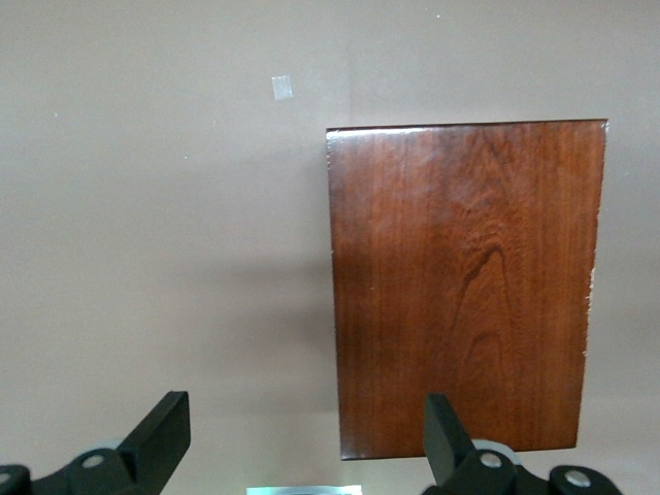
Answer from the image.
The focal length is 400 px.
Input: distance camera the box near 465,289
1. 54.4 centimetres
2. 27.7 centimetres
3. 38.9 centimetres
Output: 3.
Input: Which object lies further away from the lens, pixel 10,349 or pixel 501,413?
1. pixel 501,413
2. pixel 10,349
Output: 2.
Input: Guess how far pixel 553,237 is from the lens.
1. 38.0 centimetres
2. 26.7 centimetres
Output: 1.
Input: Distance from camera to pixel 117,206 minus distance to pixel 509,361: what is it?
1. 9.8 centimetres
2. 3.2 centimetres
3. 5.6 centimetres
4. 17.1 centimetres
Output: 4.
